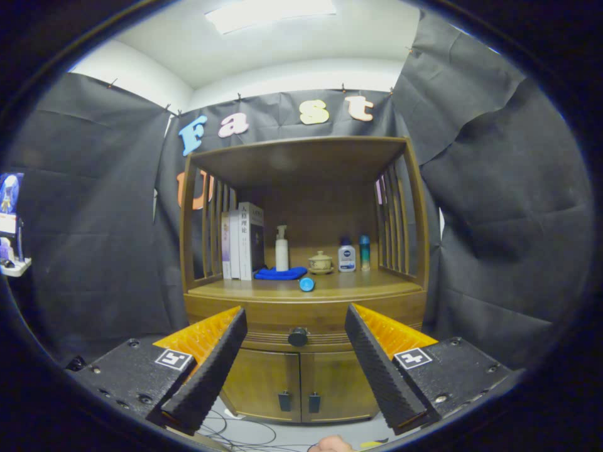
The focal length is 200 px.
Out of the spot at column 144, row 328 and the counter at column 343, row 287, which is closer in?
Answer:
The counter at column 343, row 287
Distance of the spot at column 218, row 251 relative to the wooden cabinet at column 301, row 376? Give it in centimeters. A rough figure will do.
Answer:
49 centimeters
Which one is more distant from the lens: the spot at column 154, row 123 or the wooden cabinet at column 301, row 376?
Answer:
The spot at column 154, row 123
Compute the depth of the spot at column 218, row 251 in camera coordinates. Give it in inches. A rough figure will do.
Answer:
24 inches
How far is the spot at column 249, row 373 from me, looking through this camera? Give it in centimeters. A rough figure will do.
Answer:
37 centimeters
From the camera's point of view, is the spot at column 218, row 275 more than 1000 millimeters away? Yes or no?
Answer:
No
